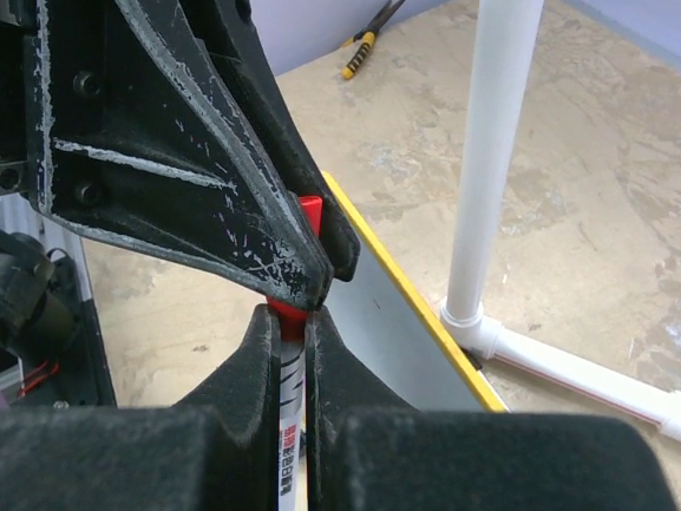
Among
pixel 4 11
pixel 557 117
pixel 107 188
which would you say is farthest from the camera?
pixel 557 117

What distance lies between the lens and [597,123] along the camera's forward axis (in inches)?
22.82

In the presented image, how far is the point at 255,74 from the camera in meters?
0.137

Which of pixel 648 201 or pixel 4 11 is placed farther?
pixel 648 201

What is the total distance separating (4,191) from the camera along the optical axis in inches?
5.11

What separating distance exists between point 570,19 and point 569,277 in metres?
0.399

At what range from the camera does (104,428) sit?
1.26 inches

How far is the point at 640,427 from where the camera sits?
401 millimetres

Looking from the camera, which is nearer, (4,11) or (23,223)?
(4,11)

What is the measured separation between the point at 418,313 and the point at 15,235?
0.368 m

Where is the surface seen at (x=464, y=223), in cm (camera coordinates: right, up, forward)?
(7.5, 1.9, 32.0)

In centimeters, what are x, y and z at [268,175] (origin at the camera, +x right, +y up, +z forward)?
(-1.7, 1.9, 12.0)

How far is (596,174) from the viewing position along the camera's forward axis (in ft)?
1.773

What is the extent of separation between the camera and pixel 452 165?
0.573 metres

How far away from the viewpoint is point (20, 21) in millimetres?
116

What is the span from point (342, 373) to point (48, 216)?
95mm

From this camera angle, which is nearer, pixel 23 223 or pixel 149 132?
pixel 149 132

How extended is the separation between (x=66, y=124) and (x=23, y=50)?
0.87 inches

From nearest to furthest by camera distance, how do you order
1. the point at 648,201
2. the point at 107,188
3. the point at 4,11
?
1. the point at 4,11
2. the point at 107,188
3. the point at 648,201

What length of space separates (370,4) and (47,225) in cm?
52.9

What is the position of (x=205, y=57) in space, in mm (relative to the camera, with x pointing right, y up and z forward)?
(-32, 47, 120)

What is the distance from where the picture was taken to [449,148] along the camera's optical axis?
589 mm

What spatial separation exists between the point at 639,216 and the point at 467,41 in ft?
1.078
